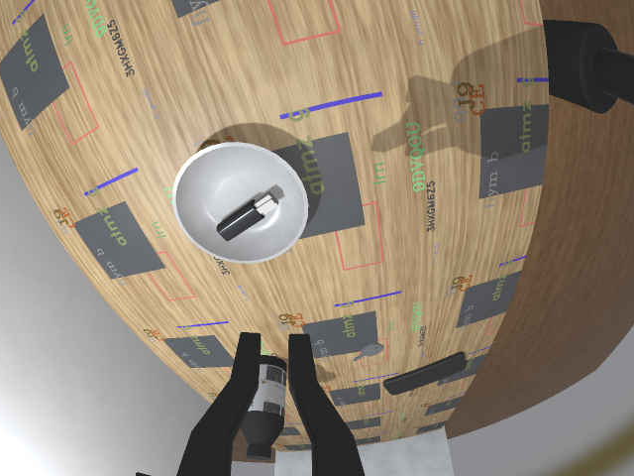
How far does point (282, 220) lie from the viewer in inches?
8.93

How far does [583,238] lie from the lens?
1.095 m

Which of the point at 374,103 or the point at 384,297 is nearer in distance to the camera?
the point at 374,103

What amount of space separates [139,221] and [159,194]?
41 millimetres

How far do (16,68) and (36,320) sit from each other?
1.311 feet

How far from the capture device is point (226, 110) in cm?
17.9

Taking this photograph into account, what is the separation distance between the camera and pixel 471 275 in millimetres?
290

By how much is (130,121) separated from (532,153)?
0.352 metres

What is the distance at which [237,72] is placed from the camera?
16.4cm

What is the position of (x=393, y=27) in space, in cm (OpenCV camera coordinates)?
(5.8, -14.2, 15.1)

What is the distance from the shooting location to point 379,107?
185 millimetres

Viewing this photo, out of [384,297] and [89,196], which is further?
[384,297]

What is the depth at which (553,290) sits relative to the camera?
1.311 meters

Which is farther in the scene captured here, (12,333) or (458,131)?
(12,333)

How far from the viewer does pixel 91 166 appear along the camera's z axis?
0.615ft

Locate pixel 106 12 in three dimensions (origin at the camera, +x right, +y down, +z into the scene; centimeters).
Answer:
(-14.7, -17.0, 11.7)

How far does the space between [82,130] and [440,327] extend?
45.6 cm
